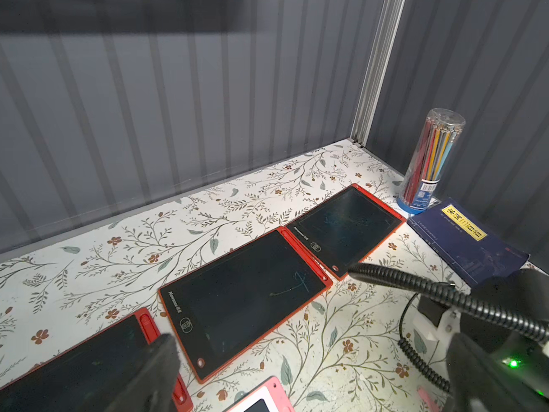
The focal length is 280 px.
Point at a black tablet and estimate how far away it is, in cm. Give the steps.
Pixel: (345, 226)
Endpoints: (325, 200), (371, 251)
Span in pixels = sqrt((371 - 325)^2 + (251 - 200)^2) = 69 px
True span: about 13.7 cm
Distance from the camera = focal length * true span / span in pixels = 280 * 13.7 / 69 = 55.6 cm
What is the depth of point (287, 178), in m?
0.642
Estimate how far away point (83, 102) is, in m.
0.402
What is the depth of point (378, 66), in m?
0.747
